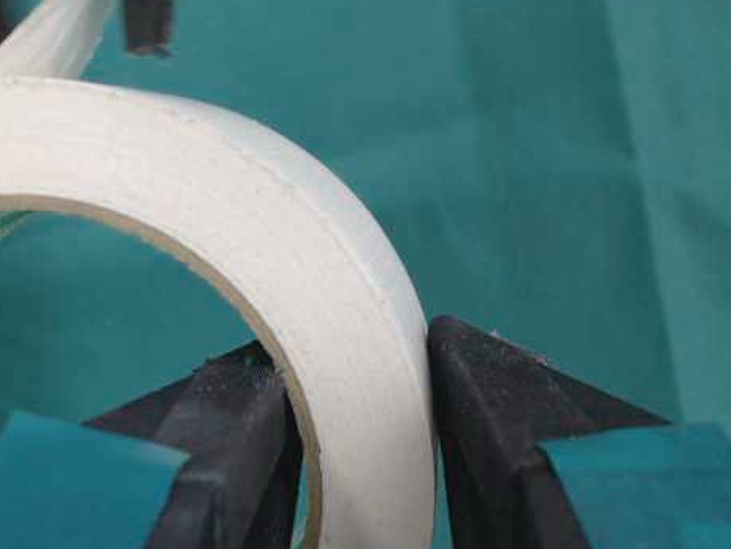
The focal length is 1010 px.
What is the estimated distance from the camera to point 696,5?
37.0cm

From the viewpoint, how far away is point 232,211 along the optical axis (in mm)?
119

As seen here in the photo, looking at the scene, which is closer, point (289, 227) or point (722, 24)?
point (289, 227)

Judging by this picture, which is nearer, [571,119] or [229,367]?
[229,367]

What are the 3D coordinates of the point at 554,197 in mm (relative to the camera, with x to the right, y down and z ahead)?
(68, -28, 368)

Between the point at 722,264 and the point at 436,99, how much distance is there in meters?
0.118

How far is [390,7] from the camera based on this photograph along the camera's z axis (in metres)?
0.377

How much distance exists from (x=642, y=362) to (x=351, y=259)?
0.861ft

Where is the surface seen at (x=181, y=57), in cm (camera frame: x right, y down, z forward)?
(-6.9, -8.2, 38.1)

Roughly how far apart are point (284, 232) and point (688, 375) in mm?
273

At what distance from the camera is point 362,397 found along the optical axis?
12.5 cm

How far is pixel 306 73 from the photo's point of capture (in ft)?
1.240

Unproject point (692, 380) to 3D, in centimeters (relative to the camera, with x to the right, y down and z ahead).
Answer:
(11.6, 3.7, 35.9)

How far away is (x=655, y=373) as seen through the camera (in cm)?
36.0

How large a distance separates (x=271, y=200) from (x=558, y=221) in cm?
26.2

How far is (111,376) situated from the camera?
0.373 m

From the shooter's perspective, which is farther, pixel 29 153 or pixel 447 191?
pixel 447 191

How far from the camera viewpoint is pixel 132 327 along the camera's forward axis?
374 mm

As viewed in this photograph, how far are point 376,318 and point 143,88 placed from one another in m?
0.286

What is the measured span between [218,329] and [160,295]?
25 mm

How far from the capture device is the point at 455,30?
0.375 meters
